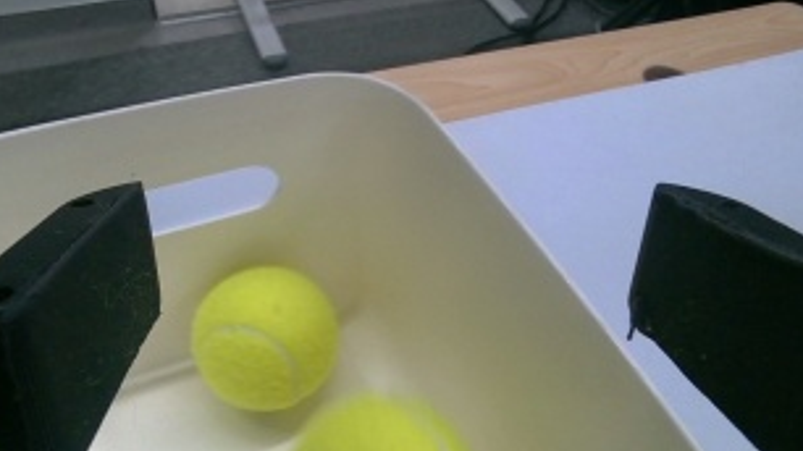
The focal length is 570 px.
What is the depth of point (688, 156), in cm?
42.3
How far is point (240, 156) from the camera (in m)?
0.218
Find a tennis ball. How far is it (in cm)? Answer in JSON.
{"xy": [263, 334], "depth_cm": 23.6}
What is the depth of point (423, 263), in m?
0.235
